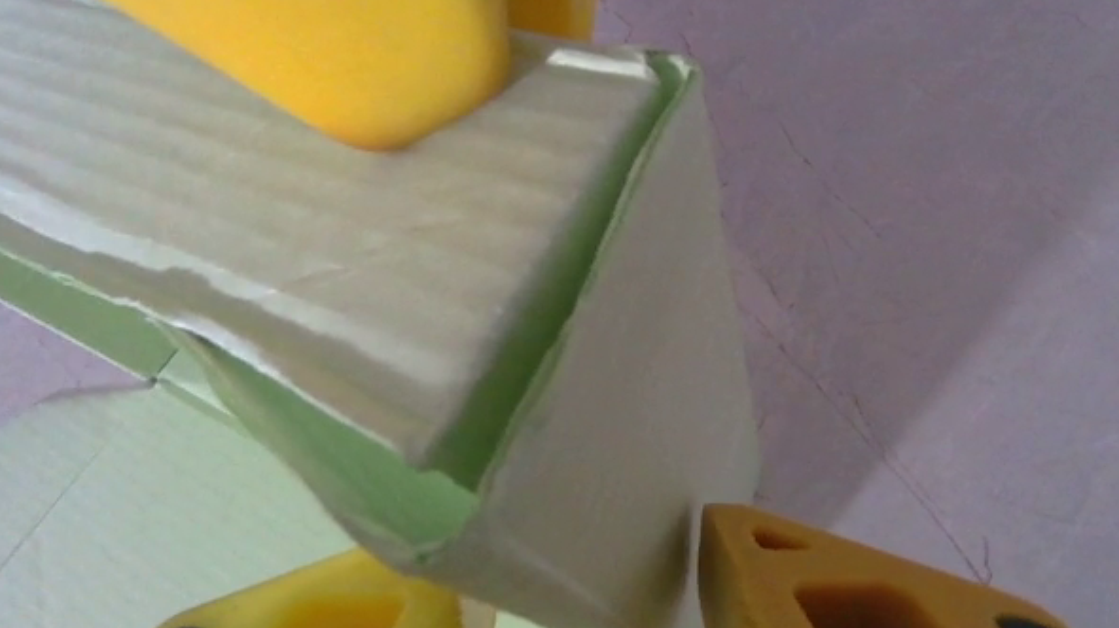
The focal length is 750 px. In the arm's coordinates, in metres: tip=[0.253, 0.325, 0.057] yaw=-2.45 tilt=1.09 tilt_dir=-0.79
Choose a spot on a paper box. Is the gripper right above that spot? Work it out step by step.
Paper box: pixel (474, 328)
Where the gripper would land: (597, 549)
Gap right in the image ≈ 0.001 m
Gap up in the image ≈ 0.001 m
Image right, in the arm's axes = (cos(yaw), sin(yaw)) = (cos(-2.45), sin(-2.45)) = (-0.770, -0.638)
Image up, in the arm's axes = (-sin(yaw), cos(yaw)) = (0.638, -0.770)
Move = gap right · image right + gap up · image up = 0.001 · (-0.770, -0.638) + 0.001 · (0.638, -0.770) = (0.000, -0.001) m
New position = tip + move = (0.253, 0.325) + (0.000, -0.001) = (0.253, 0.324) m
Length of the move = √(0.000² + (-0.001)²) = 0.001 m
Lined up (within 0.02 m)? 0.001 < 0.02, so yes
